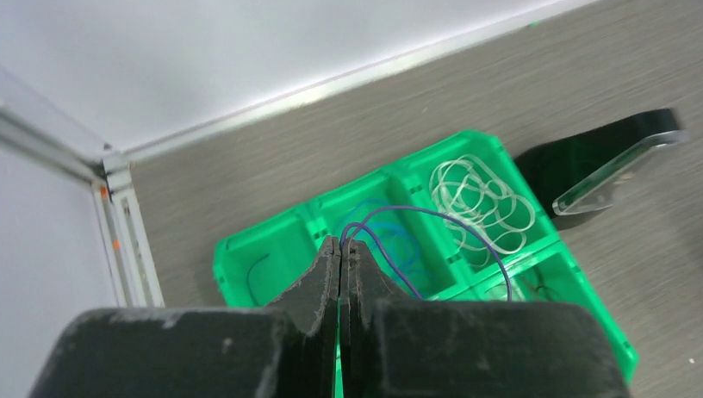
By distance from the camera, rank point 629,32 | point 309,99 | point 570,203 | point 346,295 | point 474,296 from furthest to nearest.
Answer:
point 629,32 > point 309,99 > point 570,203 > point 474,296 > point 346,295

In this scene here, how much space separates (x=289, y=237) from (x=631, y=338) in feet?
1.481

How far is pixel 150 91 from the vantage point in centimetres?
45.0

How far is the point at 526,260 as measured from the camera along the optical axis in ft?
1.344

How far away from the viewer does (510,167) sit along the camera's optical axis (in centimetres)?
44.1

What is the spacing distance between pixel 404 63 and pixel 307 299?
54.6 centimetres

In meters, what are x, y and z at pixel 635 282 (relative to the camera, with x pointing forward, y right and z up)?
(0.483, 0.373, -0.111)

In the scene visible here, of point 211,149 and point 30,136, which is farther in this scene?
point 211,149

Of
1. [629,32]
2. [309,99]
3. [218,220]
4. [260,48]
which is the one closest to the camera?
[260,48]

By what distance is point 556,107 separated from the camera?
1.813 feet

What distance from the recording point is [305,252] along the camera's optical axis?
484 mm

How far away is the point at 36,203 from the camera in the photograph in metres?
0.419

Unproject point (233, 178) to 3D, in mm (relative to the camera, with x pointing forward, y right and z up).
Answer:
(514, -162, 28)

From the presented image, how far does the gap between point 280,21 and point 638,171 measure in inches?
16.30

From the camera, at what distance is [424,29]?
549 mm

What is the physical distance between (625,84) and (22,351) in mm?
819

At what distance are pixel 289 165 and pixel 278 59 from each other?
14.1cm

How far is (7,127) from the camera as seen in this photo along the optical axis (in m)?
0.390

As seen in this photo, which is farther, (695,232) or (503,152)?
(695,232)

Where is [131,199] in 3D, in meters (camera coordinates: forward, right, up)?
(0.508, -0.302, -0.001)

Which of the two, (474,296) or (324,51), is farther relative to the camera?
(324,51)

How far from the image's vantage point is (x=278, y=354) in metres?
0.033

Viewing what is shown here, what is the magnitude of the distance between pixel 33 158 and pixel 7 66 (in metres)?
0.127
